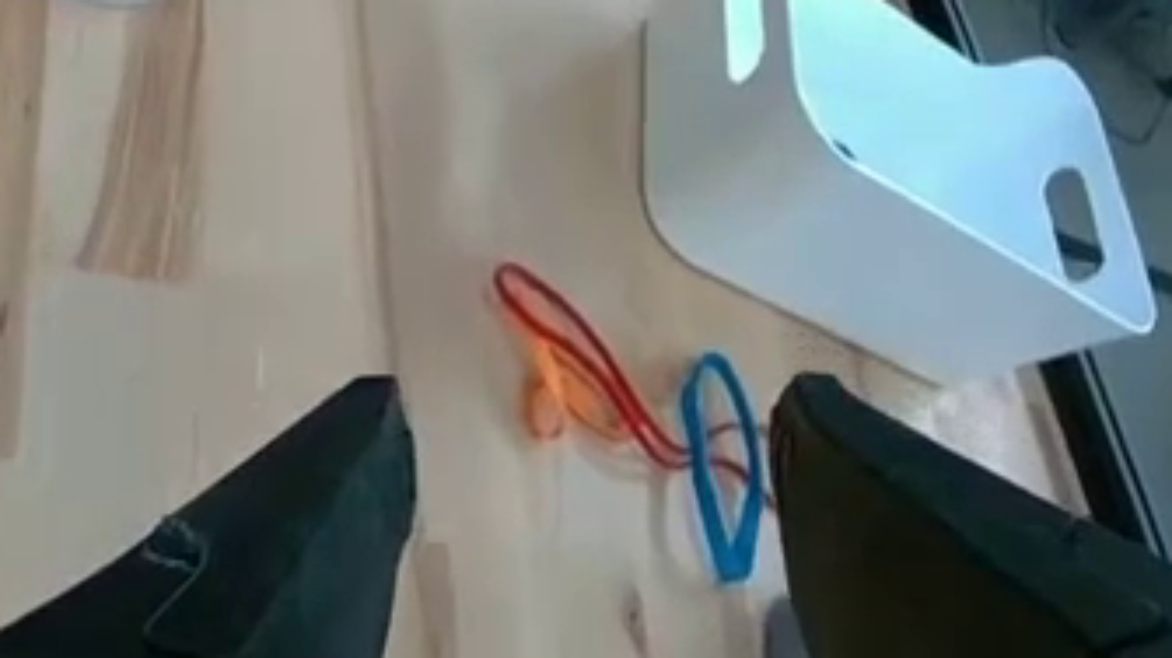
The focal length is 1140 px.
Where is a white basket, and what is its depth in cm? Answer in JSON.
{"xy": [851, 162], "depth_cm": 35.1}
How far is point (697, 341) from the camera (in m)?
0.399
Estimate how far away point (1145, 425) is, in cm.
239.3
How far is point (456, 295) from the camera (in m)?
0.345
